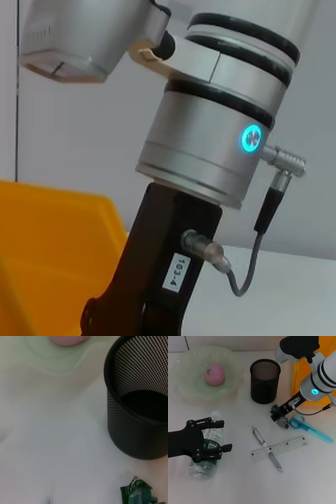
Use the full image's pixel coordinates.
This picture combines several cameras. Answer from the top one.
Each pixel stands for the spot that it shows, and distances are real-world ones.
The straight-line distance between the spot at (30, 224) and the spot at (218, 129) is 26.1 cm.
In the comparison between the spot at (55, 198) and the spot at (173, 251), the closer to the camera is the spot at (173, 251).
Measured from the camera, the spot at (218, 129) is 31.1 cm away.
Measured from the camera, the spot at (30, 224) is 53.3 cm away.
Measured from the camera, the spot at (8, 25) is 85.2 cm away.
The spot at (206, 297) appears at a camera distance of 66.8 cm.
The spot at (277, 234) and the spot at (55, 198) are 38.2 cm apart.
